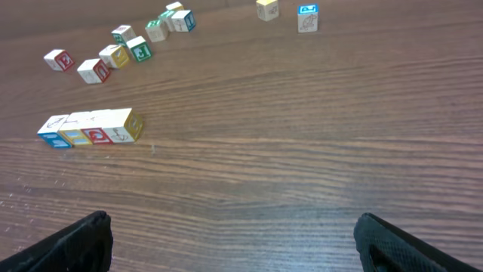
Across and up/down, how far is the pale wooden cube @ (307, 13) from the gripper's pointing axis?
Move the gripper 10.0 centimeters right and 8.5 centimeters up.
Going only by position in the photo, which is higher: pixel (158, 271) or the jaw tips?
In the photo, the jaw tips appear higher than pixel (158, 271).
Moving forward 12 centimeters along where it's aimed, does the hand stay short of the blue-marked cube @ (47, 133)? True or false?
True
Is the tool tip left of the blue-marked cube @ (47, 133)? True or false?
False
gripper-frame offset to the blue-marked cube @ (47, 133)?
Using the gripper's own axes, the move from the fingertips to the blue-marked cube @ (47, 133) is 23.6 centimeters left, 5.1 centimeters down and 19.8 centimeters forward.
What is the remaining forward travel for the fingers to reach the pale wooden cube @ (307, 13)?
33.9 centimeters in the pointing direction.
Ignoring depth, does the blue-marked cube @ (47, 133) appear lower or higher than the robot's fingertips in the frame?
In the frame, the blue-marked cube @ (47, 133) appears higher than the robot's fingertips.
